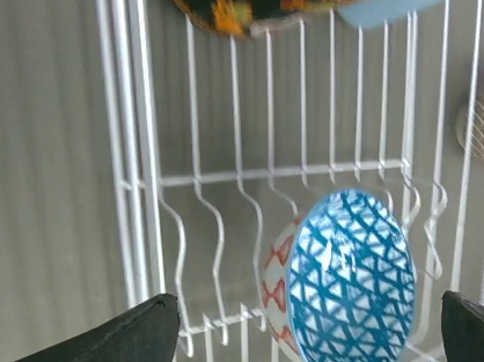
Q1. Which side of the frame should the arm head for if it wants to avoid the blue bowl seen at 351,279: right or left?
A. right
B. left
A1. B

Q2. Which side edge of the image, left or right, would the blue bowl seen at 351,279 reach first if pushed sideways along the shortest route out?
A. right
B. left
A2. A

